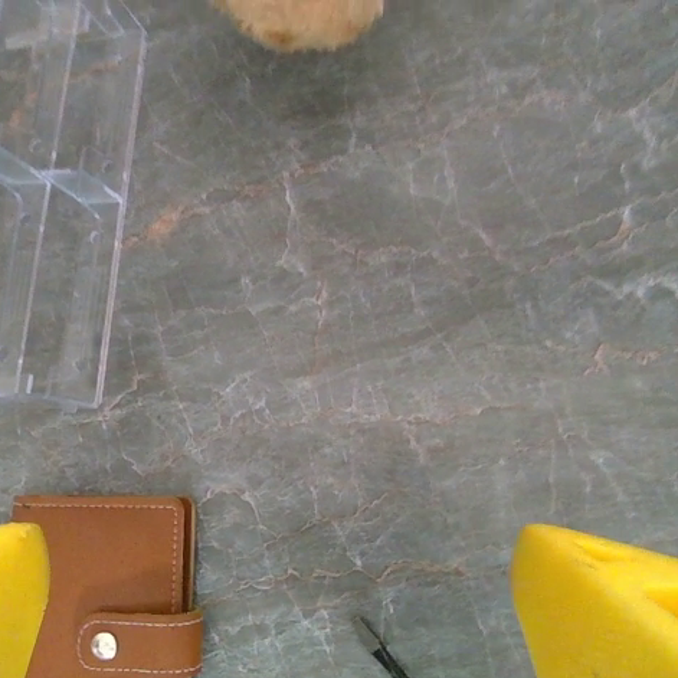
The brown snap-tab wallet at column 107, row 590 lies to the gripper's left.
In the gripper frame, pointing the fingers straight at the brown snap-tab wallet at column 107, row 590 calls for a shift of 0.065 m to the left and 0.105 m down.
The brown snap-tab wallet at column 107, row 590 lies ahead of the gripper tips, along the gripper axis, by 0.080 m.
